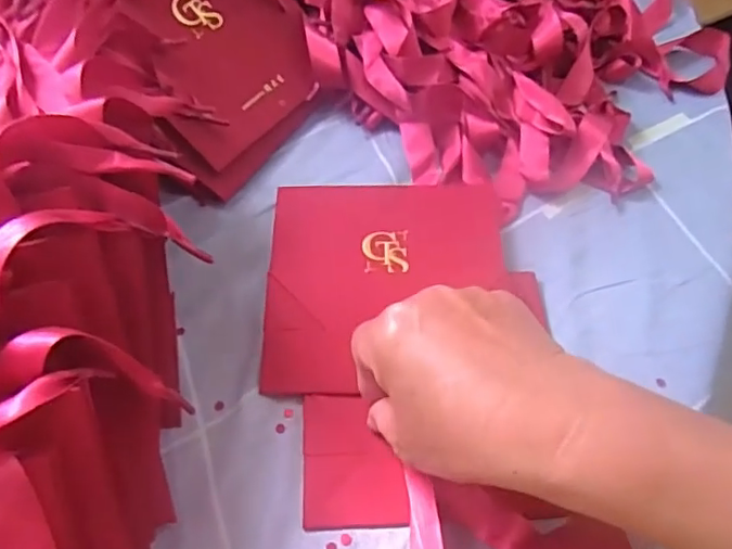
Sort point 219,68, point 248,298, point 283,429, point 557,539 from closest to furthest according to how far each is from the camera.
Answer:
point 557,539
point 283,429
point 248,298
point 219,68

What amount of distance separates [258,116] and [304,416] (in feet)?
0.71

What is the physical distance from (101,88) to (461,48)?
0.25 meters

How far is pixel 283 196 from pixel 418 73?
13.0 centimetres

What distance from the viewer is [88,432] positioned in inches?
9.56

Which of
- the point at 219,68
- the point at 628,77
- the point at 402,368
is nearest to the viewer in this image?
the point at 402,368

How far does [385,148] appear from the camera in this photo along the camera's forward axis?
451 mm

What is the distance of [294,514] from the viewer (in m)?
0.30

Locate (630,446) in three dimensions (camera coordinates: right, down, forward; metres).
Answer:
(0.092, 0.060, 0.217)

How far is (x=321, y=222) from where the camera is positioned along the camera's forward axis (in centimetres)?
38.9

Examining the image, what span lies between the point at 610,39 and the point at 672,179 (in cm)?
15.3

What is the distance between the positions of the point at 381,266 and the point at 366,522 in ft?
0.47

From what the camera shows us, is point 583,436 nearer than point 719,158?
Yes

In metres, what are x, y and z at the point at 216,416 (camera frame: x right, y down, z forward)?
(-0.079, 0.074, 0.332)

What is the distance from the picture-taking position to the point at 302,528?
298 millimetres

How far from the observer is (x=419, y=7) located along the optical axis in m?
0.47

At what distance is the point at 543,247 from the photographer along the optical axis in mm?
394

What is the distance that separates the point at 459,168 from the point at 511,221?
0.05m

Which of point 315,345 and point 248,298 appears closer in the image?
point 315,345

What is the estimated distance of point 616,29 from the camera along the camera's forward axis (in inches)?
20.34

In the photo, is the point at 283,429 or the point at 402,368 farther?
the point at 283,429

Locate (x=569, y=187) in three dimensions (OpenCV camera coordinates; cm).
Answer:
(13.7, -5.9, 42.0)

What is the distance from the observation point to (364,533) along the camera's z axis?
30.0cm
